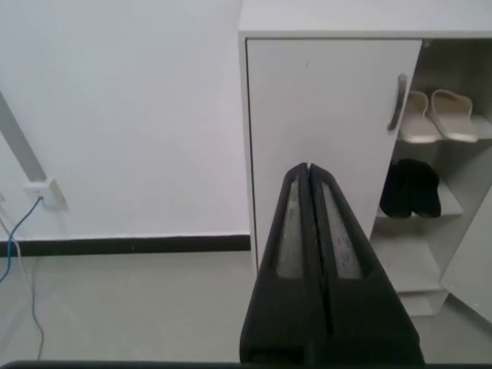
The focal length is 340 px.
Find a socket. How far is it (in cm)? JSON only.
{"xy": [45, 190], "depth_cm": 91.4}
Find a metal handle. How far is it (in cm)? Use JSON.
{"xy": [392, 124], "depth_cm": 54.7}
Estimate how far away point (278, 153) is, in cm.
56.8
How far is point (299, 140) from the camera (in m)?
0.557
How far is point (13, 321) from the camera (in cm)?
96.2
